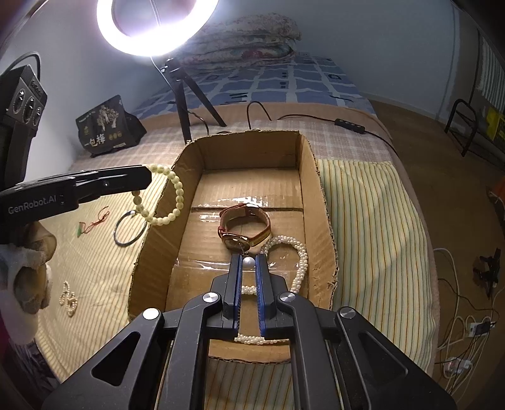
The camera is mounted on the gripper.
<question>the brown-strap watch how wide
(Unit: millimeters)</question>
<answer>60</answer>
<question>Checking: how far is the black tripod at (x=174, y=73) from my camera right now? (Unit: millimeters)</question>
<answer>287</answer>
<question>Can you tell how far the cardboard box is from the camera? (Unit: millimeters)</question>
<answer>289</answer>
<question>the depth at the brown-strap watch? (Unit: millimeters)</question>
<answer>210</answer>
